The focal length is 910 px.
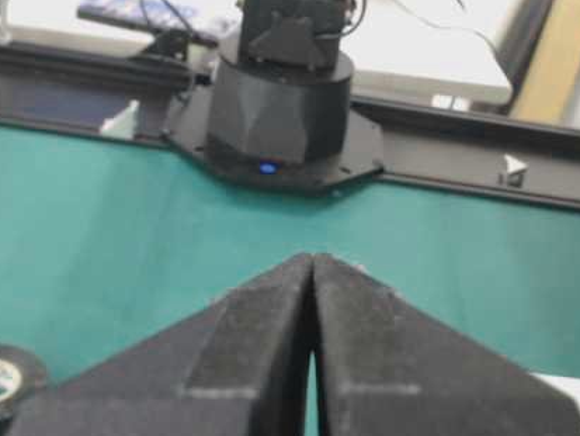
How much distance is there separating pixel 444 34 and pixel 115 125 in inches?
30.47

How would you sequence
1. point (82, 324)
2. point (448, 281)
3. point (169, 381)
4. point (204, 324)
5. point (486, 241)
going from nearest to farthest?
point (169, 381), point (204, 324), point (82, 324), point (448, 281), point (486, 241)

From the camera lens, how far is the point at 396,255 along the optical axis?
72.4 cm

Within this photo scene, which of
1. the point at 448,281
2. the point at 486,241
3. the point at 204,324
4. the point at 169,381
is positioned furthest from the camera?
the point at 486,241

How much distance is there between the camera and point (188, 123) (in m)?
0.826

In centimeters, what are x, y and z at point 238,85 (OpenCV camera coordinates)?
(-4.3, -11.1, 77.3)

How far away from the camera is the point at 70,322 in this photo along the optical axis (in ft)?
1.933

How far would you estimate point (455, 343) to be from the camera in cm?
10.6

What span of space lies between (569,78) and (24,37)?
1475 mm

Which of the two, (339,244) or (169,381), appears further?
(339,244)

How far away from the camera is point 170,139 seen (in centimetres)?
79.7

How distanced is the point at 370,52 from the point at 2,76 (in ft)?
1.893

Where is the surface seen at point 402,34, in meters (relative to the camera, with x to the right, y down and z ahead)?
(0.173, -0.283, 1.413)

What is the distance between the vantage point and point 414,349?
103 millimetres

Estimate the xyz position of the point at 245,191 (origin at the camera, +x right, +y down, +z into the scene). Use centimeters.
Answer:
(-3.8, -2.2, 77.6)

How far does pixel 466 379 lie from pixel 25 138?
2.461 ft

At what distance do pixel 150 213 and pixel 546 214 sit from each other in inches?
14.22

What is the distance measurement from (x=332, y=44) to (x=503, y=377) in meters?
0.703

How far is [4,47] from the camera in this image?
3.092ft

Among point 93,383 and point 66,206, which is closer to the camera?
point 93,383

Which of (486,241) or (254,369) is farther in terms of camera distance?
(486,241)

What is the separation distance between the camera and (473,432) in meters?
0.081

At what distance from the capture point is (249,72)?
77.0 centimetres
